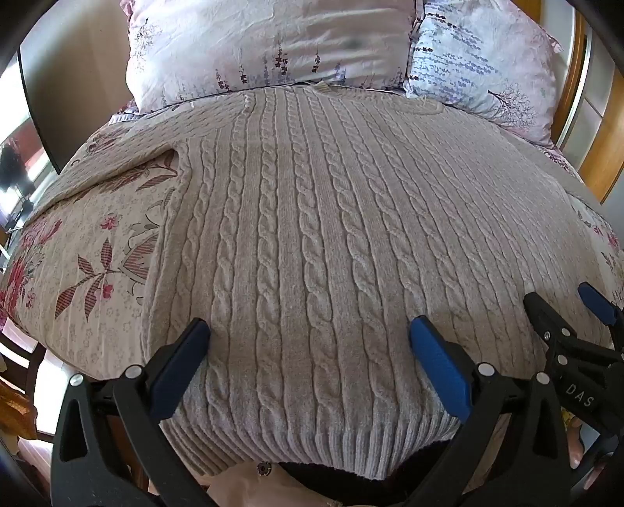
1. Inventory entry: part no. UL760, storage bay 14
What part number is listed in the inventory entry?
UL760
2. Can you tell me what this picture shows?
A beige cable-knit sweater is spread out on a bed with floral bedding and pillows, with black gripper jaws with blue pads reaching in from both sides.
3. What's the depth of the ribbed hem seen at (312, 444) in this frame?
8.0 centimetres
